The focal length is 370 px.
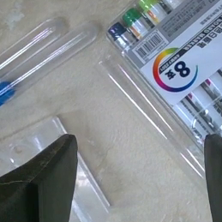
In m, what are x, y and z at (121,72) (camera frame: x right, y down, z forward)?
(0.007, -0.024, 0.234)

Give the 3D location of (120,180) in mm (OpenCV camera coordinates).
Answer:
(7, 47, 255)

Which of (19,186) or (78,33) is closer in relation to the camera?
(19,186)

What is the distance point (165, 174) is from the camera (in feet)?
0.812

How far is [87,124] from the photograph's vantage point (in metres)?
0.248

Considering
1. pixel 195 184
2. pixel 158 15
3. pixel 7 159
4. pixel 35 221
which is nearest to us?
pixel 35 221

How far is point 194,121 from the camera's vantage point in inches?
8.73

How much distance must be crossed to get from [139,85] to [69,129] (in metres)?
0.056

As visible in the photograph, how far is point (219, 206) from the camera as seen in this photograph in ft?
0.379

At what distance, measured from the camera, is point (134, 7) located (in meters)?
0.215

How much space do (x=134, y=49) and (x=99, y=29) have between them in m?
0.030

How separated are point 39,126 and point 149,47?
9.4 centimetres

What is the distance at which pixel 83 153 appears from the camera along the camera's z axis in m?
0.254

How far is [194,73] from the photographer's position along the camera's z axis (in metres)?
0.211

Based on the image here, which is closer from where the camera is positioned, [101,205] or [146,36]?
[146,36]

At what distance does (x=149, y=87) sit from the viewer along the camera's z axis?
0.220m

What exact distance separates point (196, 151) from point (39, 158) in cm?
14.5

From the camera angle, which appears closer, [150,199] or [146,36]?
[146,36]

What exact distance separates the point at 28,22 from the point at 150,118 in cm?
9.7

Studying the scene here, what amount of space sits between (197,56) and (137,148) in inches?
2.92

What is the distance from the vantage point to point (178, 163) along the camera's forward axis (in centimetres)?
24.4

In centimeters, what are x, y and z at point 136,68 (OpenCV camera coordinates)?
(1.5, -2.5, 21.8)

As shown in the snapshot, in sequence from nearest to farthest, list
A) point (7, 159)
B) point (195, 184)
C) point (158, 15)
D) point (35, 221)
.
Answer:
1. point (35, 221)
2. point (158, 15)
3. point (195, 184)
4. point (7, 159)
